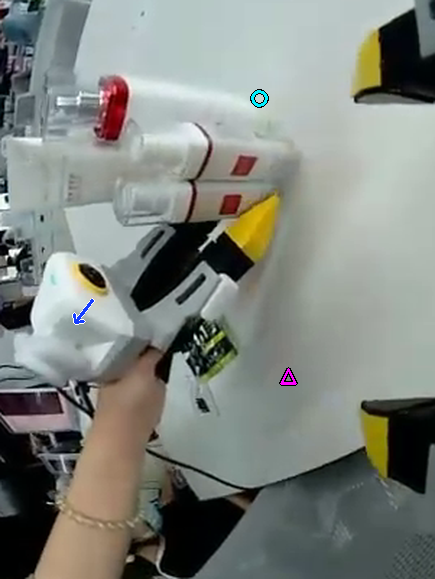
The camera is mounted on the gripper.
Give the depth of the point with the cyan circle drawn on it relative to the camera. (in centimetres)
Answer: 20.8 centimeters
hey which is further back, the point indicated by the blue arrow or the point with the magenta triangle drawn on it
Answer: the point with the magenta triangle drawn on it
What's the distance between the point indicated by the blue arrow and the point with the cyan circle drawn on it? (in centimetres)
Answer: 21.2 centimeters
